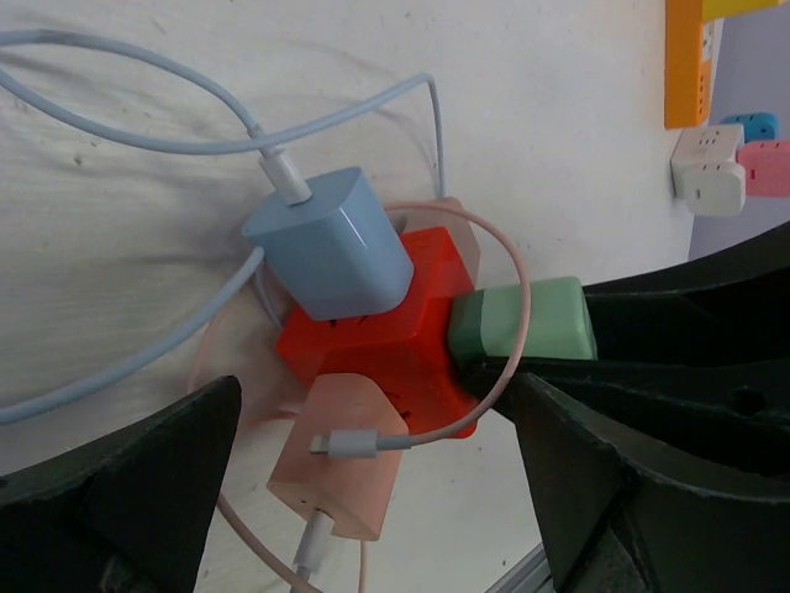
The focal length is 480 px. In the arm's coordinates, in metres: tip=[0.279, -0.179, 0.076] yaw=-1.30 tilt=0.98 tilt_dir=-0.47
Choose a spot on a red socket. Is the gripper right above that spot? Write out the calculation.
Red socket: at (358, 351)
Spot straight below the gripper: (332, 364)
Offset right in the image ~ 0.003 m
Offset up in the image ~ 0.006 m
Image right, in the arm's axes = (cos(yaw), sin(yaw)) = (cos(-1.30), sin(-1.30)) = (0.267, -0.964)
Image up, in the arm's axes = (-sin(yaw), cos(yaw)) = (0.964, 0.267)
Move = offset right * image right + offset up * image up = 0.003 * (0.267, -0.964) + 0.006 * (0.964, 0.267) = (0.007, -0.001) m
Goal = tip + move = (0.279, -0.179) + (0.007, -0.001) = (0.286, -0.180) m
Distance to move = sqrt(0.007**2 + (-0.001)**2) = 0.007 m
Lined up (within 0.02 m)? 0.007 < 0.02, so yes
